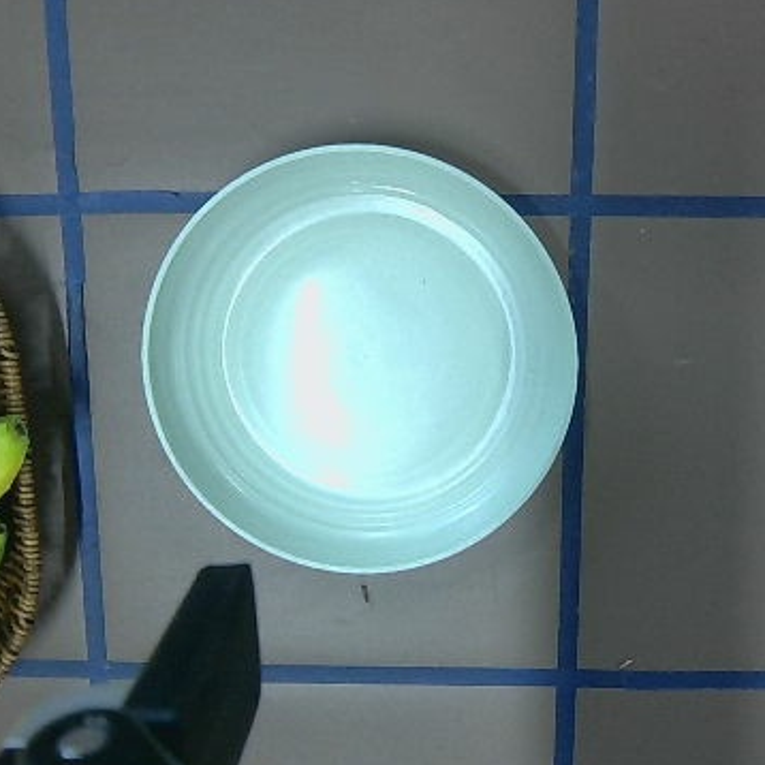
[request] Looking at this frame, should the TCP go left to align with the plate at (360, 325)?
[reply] Yes.
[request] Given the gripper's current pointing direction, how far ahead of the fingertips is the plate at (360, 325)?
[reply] Around 12.2 inches.
